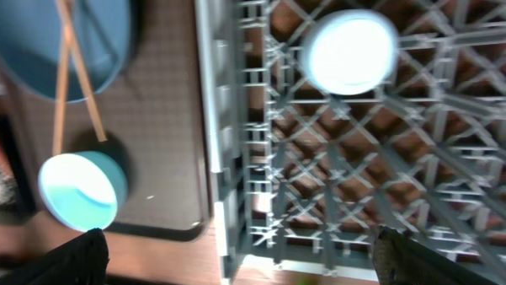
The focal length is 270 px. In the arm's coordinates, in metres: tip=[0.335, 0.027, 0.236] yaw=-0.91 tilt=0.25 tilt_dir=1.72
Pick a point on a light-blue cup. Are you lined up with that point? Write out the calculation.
Light-blue cup: pixel (82, 178)
Spot straight below the gripper: (280, 120)
Error right in the picture ≈ -0.296 m
Error up in the picture ≈ -0.105 m
Picture right, in the arm's axes = (cos(yaw), sin(yaw)) = (cos(-0.91), sin(-0.91)) = (0.614, -0.790)
Picture up, in the arm's axes = (-sin(yaw), cos(yaw)) = (0.790, 0.614)
Move = error right * picture right + error up * picture up = -0.296 * (0.614, -0.790) + (-0.105) * (0.790, 0.614) = (-0.265, 0.169) m
Goal = tip + move = (0.335, 0.027) + (-0.265, 0.169) = (0.070, 0.196) m
Distance to move = sqrt((-0.265)^2 + 0.169^2) = 0.314 m
Lined up (within 0.02 m)? 0.314 >= 0.02, so no
